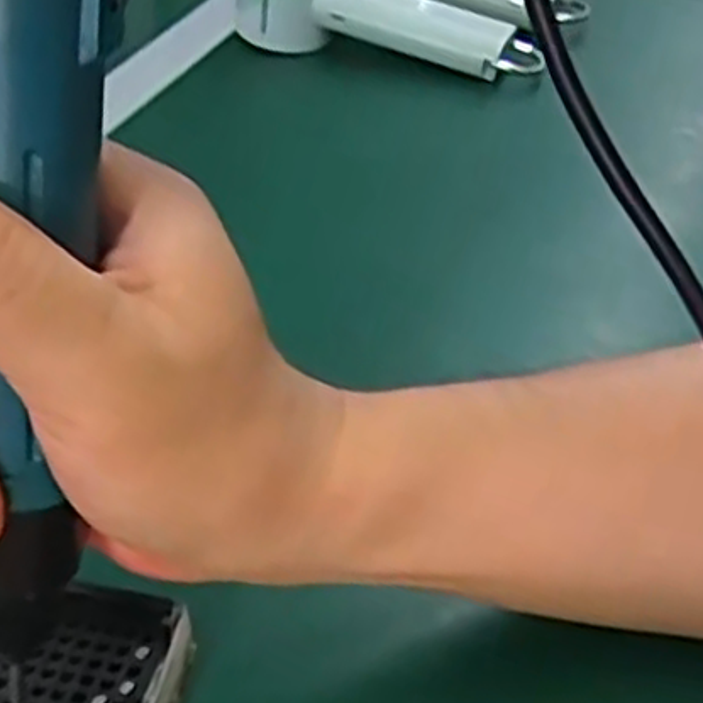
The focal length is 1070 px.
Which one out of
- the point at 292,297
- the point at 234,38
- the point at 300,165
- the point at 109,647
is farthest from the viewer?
the point at 292,297

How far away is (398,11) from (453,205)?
0.155m

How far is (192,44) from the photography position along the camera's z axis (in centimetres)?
71.8

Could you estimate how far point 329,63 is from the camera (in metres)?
0.676

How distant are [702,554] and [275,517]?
0.116m

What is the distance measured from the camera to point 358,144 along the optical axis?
0.730 metres

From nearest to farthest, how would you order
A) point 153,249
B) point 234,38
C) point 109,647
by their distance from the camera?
point 153,249
point 109,647
point 234,38

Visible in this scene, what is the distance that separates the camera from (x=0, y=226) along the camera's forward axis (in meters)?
0.188

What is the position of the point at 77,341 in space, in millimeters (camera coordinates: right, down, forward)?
(-50, -2, 195)

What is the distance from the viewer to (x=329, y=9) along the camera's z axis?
643 millimetres

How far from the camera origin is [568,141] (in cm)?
65.3

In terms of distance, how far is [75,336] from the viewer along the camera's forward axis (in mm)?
195

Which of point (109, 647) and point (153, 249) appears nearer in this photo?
point (153, 249)

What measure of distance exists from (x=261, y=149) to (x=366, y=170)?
80mm

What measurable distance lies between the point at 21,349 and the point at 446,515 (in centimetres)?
11.3

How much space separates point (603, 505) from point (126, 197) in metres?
0.139

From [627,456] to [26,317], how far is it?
6.16 inches

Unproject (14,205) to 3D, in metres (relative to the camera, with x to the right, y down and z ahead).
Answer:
(-0.062, -0.027, 0.199)

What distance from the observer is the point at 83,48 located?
0.635 feet

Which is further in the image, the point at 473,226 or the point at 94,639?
the point at 473,226

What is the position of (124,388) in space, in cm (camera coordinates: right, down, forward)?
(-4.3, 0.7, 20.1)

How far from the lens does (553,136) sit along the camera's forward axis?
2.141 feet

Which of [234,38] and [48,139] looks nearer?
[48,139]
